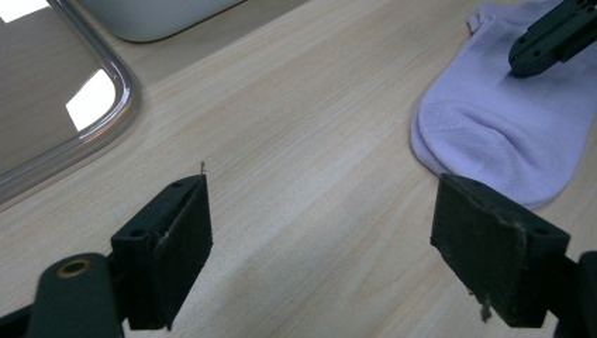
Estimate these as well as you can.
[INFO] depth difference (pixel (82, 44) farther than pixel (296, 207)): 5 cm
[INFO] pixel (366, 103) depth (from camera): 18 cm
[INFO] the sock at (493, 133) distance to camera: 16 cm
[INFO] pixel (96, 189) z-depth: 14 cm
[INFO] distance camera to pixel (156, 144): 16 cm
[INFO] pixel (406, 134) distance from viewpoint: 17 cm
[INFO] pixel (563, 148) depth value: 17 cm
